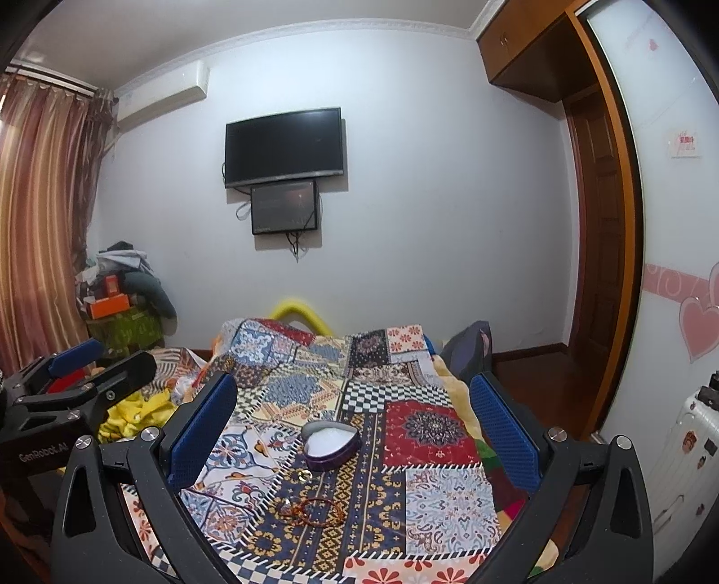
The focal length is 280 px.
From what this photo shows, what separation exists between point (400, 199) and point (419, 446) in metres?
1.44

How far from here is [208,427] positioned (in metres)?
0.09

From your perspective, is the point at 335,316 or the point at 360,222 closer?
the point at 360,222

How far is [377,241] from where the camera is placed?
162.0cm

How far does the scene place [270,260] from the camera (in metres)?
1.65

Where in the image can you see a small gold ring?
[306,475]

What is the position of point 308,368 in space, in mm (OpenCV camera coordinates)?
(-124, 212, 810)

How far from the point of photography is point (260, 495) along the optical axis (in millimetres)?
298

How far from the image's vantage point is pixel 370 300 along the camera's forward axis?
1.70 meters

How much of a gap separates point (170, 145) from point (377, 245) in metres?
1.65

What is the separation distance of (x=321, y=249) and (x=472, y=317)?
1.08 metres

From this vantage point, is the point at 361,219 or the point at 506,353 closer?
the point at 361,219

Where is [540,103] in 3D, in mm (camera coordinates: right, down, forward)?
(1467, -1490, 1357)

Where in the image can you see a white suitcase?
[683,454]

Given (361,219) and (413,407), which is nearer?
(413,407)

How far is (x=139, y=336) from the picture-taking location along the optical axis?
1.42m

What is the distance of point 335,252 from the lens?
163.5 centimetres

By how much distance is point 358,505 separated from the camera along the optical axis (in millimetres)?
293

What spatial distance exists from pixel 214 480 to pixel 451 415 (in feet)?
1.48
